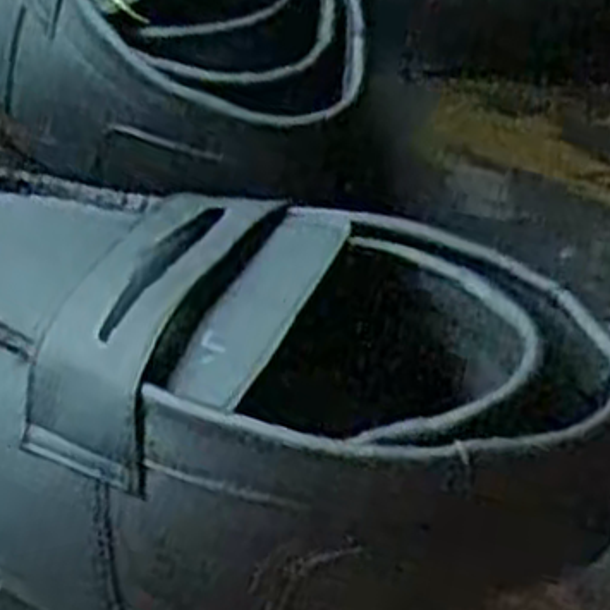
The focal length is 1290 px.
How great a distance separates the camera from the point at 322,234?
367 millimetres

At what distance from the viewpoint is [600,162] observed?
0.551 meters

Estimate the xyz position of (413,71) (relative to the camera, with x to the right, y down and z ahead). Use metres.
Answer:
(0.049, -0.106, 0.592)

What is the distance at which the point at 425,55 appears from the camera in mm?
590

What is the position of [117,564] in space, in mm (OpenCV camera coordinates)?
(-50, 69, 337)

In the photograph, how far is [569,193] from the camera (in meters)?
0.542

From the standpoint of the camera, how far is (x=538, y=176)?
0.549 metres

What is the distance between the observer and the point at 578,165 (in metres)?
0.552

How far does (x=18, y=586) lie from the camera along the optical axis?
1.156 feet

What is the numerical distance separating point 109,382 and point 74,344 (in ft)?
0.060

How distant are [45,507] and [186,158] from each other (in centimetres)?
19.8

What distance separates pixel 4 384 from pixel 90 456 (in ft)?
0.123

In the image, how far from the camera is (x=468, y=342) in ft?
1.175

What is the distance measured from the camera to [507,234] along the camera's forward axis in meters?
0.521

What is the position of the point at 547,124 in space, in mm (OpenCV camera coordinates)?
(105, -78, 570)

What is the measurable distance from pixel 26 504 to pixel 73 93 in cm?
21.3
